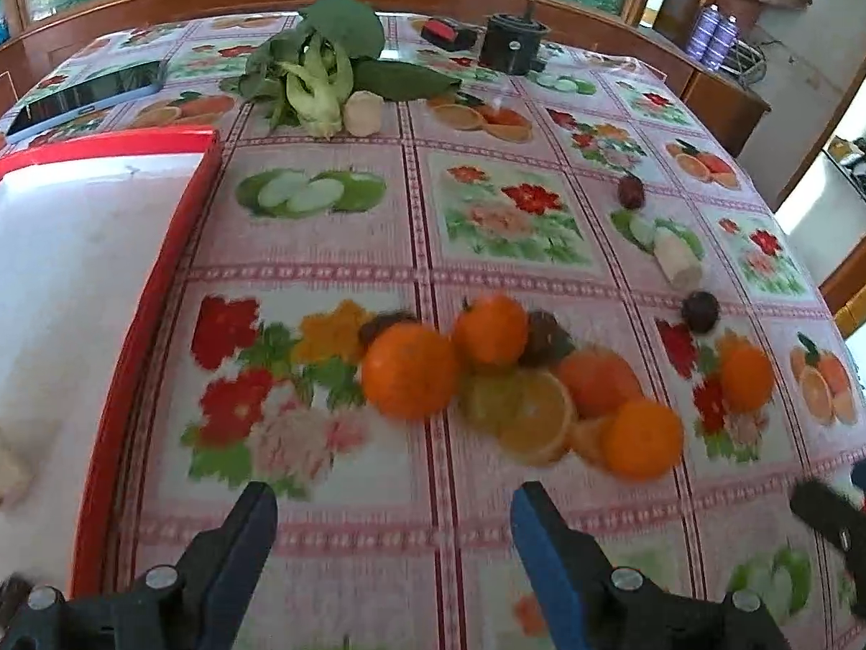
Question: Can you confirm whether the orange near (408, 363) is wider than 2 cm?
Answer: yes

Question: Compared with the red-rimmed white tray near (25, 318), is the orange near (408, 363) on the right or the left in the picture?
Answer: right

Question: Horizontal position check: is the red-rimmed white tray near (25, 318) right or left of the dark fruit near (700, 308) in the image?
Answer: left

